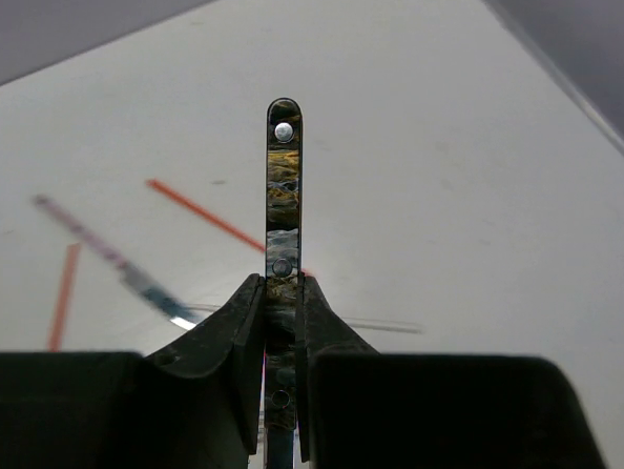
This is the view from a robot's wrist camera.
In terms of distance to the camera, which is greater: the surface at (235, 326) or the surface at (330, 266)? the surface at (330, 266)
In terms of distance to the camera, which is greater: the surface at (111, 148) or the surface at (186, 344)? the surface at (111, 148)
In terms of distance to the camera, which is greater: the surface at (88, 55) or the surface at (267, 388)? the surface at (88, 55)
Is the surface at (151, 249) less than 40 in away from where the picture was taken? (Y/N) Y
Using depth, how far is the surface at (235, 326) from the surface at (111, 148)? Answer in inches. 15.2 in
